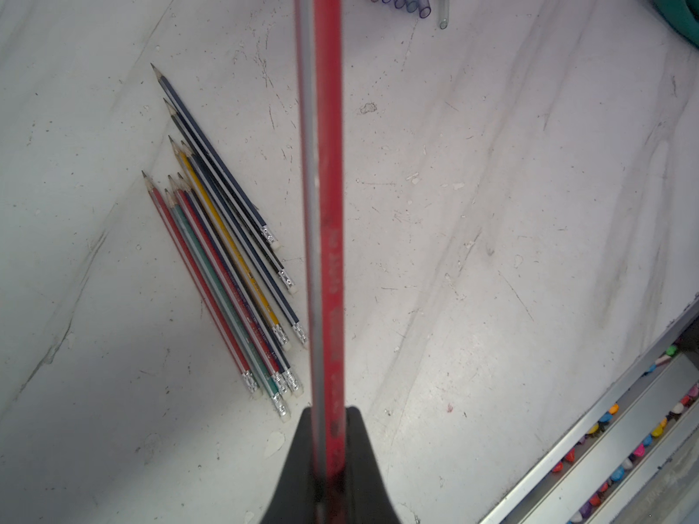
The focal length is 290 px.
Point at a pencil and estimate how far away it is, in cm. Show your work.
Position in the image: (161, 208)
Endpoints: (144, 173), (256, 393)
Apparent span = sqrt((256 - 144)^2 + (393 - 173)^2) = 247 px
Actual span ≈ 18.6 cm
Distance from the camera = focal length * actual span / apparent span = 290 * 18.6 / 247 = 21.8 cm
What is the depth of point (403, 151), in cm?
25.0
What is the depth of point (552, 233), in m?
0.243
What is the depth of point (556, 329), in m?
0.230
